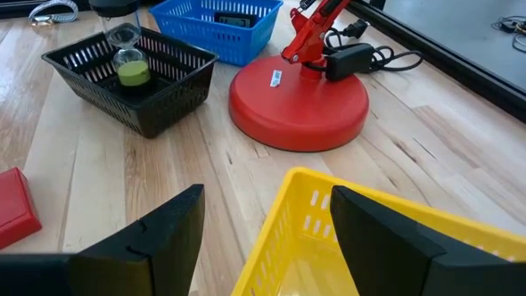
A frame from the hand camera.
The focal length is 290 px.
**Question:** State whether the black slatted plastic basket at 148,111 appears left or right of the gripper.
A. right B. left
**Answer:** B

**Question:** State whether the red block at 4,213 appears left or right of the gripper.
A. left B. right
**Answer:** A

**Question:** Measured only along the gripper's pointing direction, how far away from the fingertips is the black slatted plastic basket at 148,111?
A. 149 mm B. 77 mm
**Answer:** A

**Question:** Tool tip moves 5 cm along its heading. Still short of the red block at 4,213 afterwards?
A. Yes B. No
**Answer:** A

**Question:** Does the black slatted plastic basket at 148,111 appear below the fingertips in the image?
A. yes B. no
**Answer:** B

